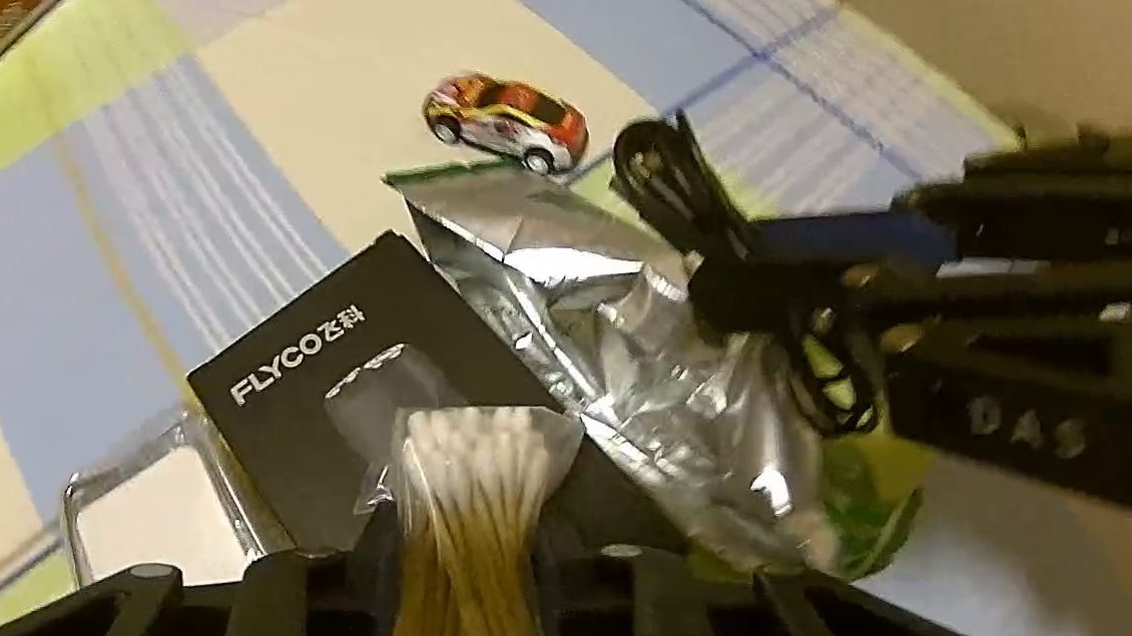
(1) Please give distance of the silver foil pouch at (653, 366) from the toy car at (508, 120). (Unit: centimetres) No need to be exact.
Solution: around 12 centimetres
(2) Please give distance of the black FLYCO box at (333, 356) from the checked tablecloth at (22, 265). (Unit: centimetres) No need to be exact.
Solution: around 16 centimetres
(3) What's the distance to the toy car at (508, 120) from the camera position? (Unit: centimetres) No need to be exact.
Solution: around 28 centimetres
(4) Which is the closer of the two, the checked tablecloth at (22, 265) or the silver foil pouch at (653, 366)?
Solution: the silver foil pouch
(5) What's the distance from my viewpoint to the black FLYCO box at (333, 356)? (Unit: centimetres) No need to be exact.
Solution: around 20 centimetres
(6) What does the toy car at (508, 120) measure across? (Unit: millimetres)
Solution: around 31 millimetres
